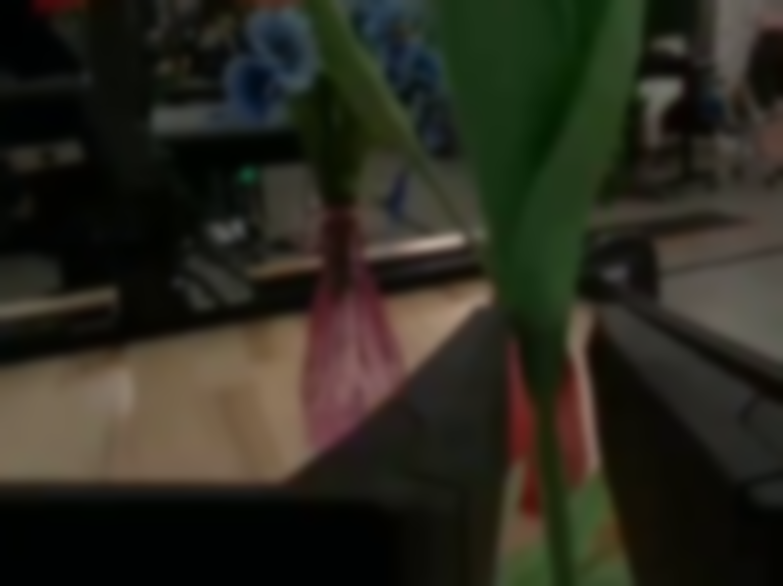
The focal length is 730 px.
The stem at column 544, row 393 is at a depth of 0.111 meters.
